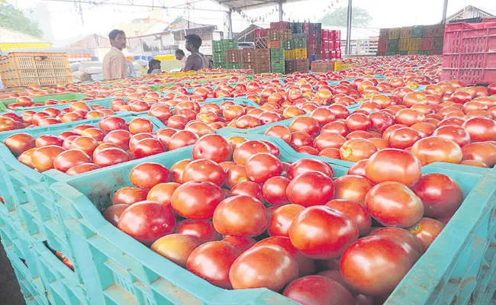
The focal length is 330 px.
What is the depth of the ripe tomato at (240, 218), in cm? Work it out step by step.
Endpoints: (212, 218), (267, 218)
Real span ≈ 6.2 cm
Apparent span = 267 − 212 = 55 px
Distance = focal length × real span / apparent span = 330 × 6.2 / 55 = 37.2 cm
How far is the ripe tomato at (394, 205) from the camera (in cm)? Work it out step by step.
Endpoints: (365, 205), (423, 205)
Real span ≈ 6.4 cm
Apparent span = 423 − 365 = 58 px
Distance = focal length × real span / apparent span = 330 × 6.4 / 58 = 36.4 cm
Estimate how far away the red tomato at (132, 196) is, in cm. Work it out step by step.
Endpoints: (113, 195), (146, 196)
Real span ≈ 4.7 cm
Apparent span = √((146 − 113)² + (196 − 195)²) = 33 px
Distance = focal length × real span / apparent span = 330 × 4.7 / 33 = 47.0 cm
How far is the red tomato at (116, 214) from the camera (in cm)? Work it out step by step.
Endpoints: (127, 204), (114, 225)
Real span ≈ 3.2 cm
Apparent span = √((127 − 114)² + (225 − 204)²) = 25 px
Distance = focal length × real span / apparent span = 330 × 3.2 / 25 = 42.2 cm
